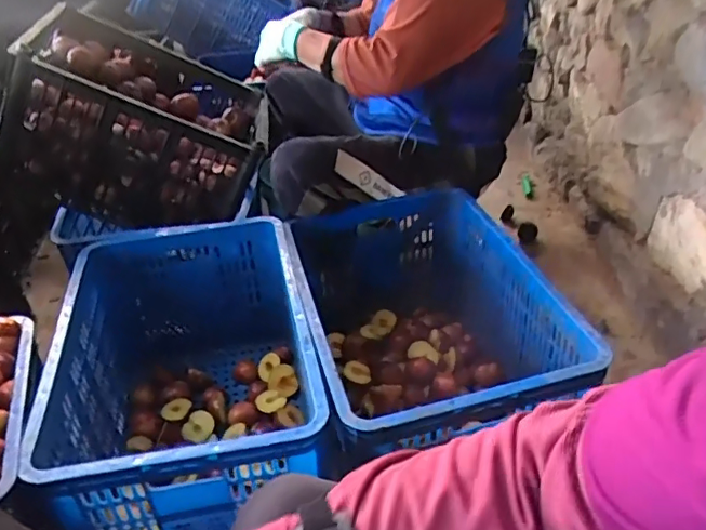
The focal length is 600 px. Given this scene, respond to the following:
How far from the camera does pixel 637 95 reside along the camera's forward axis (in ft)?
3.993

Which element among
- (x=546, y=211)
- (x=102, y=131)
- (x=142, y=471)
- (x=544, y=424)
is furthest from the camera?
(x=546, y=211)

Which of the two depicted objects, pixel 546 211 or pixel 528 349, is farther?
pixel 546 211

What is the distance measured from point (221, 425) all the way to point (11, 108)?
0.698m

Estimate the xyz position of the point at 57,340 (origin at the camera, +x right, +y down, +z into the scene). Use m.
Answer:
(-0.442, 0.112, 0.903)

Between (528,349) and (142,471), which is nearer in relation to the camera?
(142,471)

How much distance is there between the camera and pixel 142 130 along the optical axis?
1.175 meters

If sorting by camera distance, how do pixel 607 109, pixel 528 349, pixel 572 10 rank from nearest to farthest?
1. pixel 528 349
2. pixel 607 109
3. pixel 572 10

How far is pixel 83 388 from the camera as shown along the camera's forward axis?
3.188ft

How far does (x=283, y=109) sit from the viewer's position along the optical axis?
151.3 centimetres

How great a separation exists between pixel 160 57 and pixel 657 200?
3.792 ft

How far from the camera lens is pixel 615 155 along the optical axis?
134.7 cm

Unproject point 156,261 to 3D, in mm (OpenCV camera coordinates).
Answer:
(-387, -7, 1187)

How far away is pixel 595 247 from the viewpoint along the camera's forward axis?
150.8 centimetres

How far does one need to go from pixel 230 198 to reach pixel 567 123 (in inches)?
39.41

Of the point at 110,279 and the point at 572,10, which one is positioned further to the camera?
the point at 572,10

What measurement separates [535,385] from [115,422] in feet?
2.432

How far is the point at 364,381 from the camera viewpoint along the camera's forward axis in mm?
1133

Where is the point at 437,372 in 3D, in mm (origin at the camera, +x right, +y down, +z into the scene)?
(160, 204, 1141)

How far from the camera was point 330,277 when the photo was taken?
1279mm

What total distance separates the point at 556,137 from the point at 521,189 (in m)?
0.180

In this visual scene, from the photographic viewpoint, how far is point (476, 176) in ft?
4.231

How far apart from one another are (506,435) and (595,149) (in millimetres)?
1238
